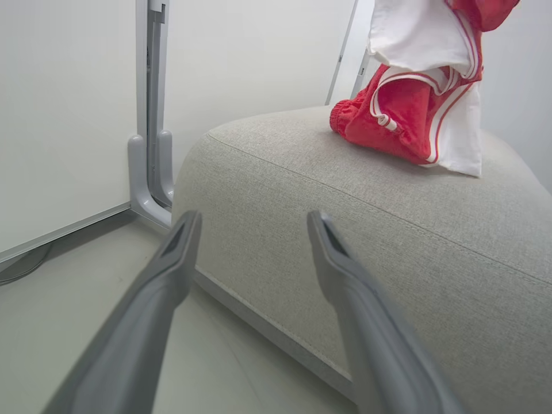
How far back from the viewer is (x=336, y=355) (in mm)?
354

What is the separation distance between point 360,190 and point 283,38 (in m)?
0.782

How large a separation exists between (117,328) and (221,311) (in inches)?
20.40

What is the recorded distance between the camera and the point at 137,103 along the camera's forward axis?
22.17 inches

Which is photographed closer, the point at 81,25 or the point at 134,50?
the point at 81,25

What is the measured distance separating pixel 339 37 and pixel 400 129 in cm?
112.0

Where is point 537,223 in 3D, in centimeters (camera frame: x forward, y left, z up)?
(29.9, -27.8, -1.8)

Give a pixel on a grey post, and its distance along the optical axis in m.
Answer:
[151, 115], 0.612 m

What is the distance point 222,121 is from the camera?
824 millimetres

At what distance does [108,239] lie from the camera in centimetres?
64.0

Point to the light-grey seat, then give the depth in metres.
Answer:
(384, 241), 0.291 metres

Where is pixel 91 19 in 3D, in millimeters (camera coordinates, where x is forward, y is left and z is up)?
(422, 299, 305)

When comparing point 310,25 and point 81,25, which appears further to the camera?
point 310,25

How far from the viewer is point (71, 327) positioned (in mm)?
450

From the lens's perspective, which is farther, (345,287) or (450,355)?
(450,355)

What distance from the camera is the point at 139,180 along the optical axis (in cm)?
64.8

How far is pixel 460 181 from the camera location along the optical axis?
0.344 metres

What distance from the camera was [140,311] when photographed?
2.52 inches

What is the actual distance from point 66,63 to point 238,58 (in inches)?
17.75
